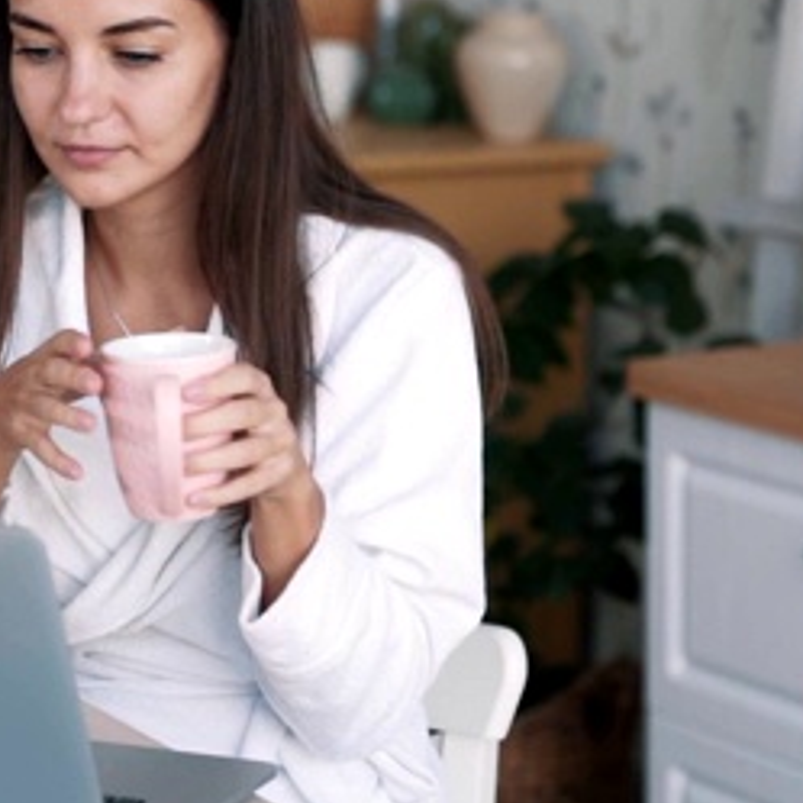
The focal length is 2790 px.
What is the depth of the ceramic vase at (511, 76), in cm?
370.3
